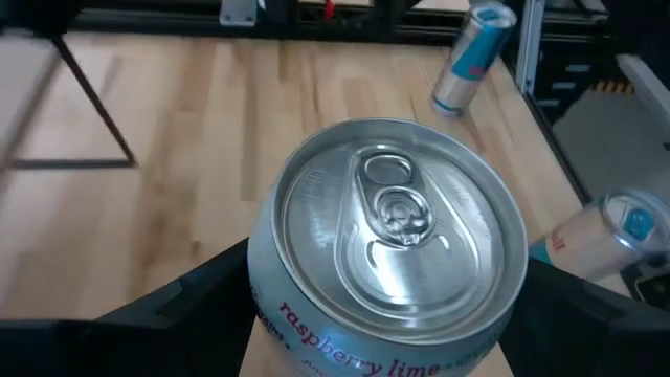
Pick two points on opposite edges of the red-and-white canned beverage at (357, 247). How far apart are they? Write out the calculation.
Real span ≈ 6.7 cm
Opposite edges: (249, 247), (526, 247)
Span in the image = 526 - 249 = 277 px
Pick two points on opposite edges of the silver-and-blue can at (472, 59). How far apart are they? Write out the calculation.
Real span ≈ 4.8 cm
Opposite edges: (452, 48), (488, 68)
Span in the image = √((488 - 452)² + (68 - 48)²) = 41 px
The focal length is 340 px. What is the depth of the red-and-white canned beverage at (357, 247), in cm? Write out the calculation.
Depth = focal length × real span / span in the image = 340 × 6.7 / 277 = 8.2 cm
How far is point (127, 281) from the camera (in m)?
0.303
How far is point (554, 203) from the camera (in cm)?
40.8
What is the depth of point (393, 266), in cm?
7.4
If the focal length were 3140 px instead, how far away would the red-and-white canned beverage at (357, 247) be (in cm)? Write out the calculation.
Depth = focal length × real span / span in the image = 3140 × 6.7 / 277 = 75.9 cm
